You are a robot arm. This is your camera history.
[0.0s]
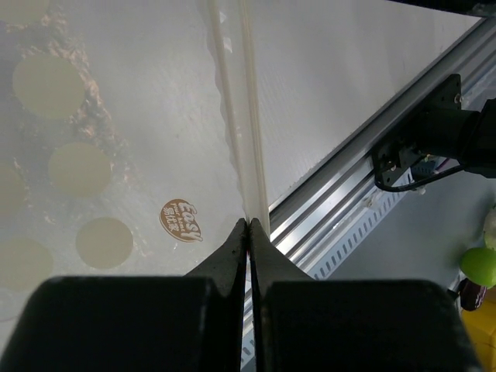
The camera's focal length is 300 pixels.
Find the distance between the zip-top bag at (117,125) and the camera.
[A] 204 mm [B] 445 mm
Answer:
A
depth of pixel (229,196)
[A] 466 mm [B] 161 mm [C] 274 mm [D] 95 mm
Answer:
C
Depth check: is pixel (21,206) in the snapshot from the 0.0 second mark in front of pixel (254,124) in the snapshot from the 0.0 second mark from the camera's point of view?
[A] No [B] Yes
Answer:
B
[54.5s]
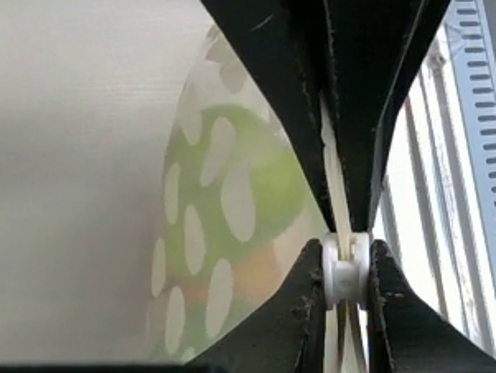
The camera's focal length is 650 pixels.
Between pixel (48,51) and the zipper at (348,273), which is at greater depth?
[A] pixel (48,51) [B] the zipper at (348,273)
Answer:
A
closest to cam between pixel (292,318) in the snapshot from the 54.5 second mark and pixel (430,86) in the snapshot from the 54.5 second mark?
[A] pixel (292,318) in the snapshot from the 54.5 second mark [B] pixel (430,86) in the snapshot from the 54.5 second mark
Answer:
A
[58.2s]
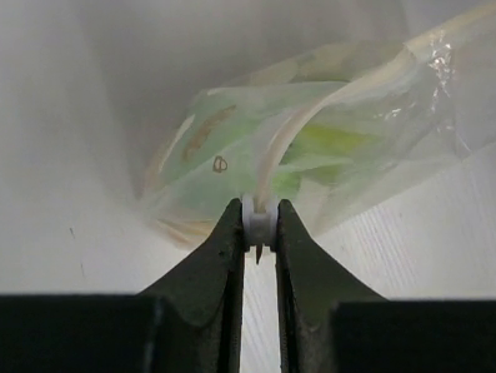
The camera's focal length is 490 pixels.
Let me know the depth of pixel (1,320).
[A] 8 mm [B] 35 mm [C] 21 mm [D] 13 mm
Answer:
B
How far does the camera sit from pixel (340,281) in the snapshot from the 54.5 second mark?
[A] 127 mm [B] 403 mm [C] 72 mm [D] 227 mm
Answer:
A
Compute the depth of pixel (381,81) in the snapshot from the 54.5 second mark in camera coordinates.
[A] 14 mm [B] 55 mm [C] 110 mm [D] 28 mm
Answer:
C
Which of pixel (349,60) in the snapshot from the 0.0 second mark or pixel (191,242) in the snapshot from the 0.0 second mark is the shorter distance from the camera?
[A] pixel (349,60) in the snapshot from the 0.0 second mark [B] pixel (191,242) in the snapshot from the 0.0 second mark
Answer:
B
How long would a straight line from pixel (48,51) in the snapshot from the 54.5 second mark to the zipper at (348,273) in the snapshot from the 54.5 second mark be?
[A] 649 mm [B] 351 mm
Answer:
B
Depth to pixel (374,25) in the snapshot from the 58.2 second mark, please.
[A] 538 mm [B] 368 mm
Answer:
B
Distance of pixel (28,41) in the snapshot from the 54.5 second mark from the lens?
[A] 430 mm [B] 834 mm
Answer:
A
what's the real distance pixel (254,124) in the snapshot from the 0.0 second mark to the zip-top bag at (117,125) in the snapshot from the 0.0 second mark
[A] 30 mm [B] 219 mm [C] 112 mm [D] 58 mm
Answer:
C
